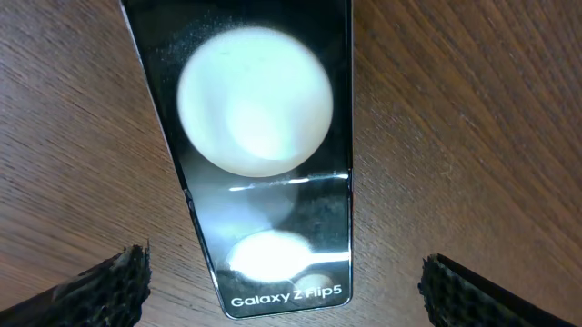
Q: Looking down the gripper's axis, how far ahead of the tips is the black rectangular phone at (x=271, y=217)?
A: Something like 3.9 cm.
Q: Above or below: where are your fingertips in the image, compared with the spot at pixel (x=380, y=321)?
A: The fingertips appear above the spot at pixel (x=380, y=321) in the image.
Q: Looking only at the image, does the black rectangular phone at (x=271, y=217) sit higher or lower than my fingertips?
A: In the image, the black rectangular phone at (x=271, y=217) appears higher than the fingertips.
